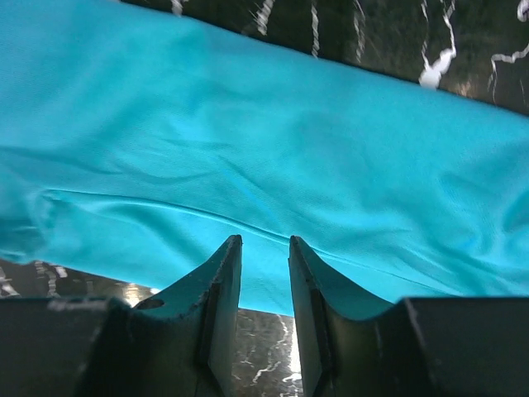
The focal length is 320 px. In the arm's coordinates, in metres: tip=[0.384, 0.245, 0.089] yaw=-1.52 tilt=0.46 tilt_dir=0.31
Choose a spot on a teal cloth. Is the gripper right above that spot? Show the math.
Teal cloth: at (162, 134)
Where the gripper would land: (278, 186)
Gap right in the image ≈ -0.072 m
Gap up in the image ≈ 0.035 m
Image right, in the arm's axes = (cos(yaw), sin(yaw)) = (cos(-1.52), sin(-1.52)) = (0.051, -0.999)
Image up, in the arm's axes = (-sin(yaw), cos(yaw)) = (0.999, 0.051)
Move = gap right * image right + gap up * image up = -0.072 * (0.051, -0.999) + 0.035 * (0.999, 0.051) = (0.031, 0.074) m
Target = tip + move = (0.384, 0.245) + (0.031, 0.074) = (0.415, 0.319) m
Distance to move = sqrt(0.031^2 + 0.074^2) = 0.080 m
Lined up (within 0.02 m)? 0.080 >= 0.02, so no
